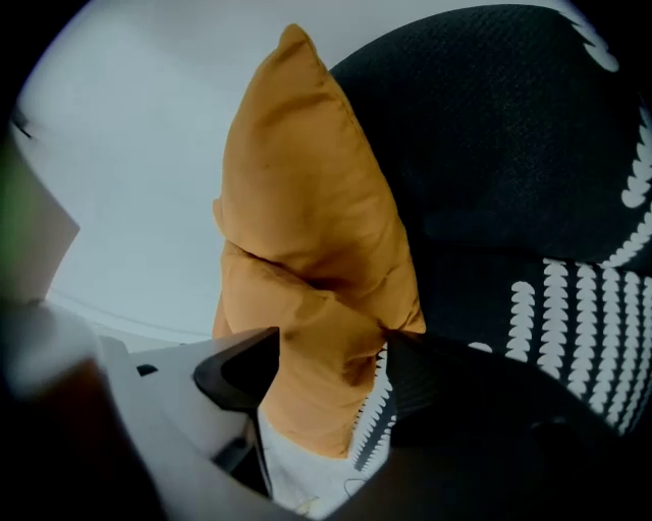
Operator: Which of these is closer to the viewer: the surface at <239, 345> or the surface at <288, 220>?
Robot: The surface at <239, 345> is in front.
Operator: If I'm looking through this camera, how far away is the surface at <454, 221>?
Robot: The camera is 16.2 cm from the surface at <454, 221>.
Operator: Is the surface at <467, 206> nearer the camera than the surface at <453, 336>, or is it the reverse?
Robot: The closer one is the surface at <467, 206>.
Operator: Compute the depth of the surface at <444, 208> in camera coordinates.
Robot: Somewhere near 15.9 cm.
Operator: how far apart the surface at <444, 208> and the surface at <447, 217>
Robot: About 1.5 cm.
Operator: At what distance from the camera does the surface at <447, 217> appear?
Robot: 16.5 cm or so.
